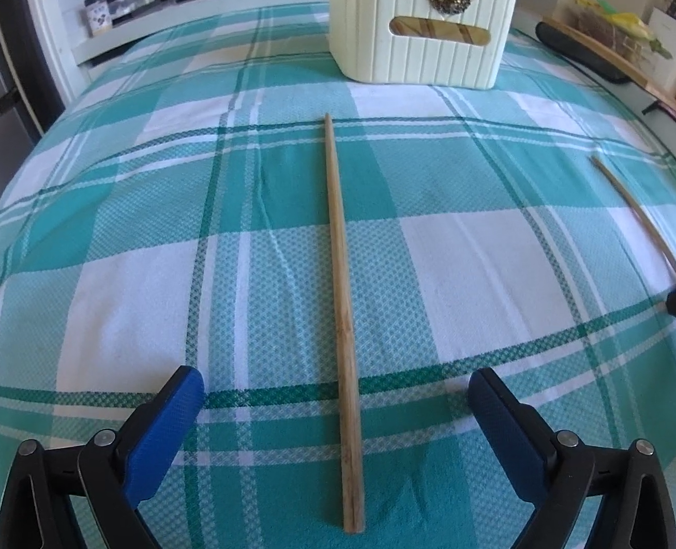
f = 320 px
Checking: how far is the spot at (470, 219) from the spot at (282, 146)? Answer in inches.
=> 4.7 inches
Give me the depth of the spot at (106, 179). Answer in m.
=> 0.175 metres
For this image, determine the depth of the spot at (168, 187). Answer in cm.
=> 16.7 centimetres
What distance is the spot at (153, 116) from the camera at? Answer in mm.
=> 221 millimetres
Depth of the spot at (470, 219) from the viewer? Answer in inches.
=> 6.1 inches
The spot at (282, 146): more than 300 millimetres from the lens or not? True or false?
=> false
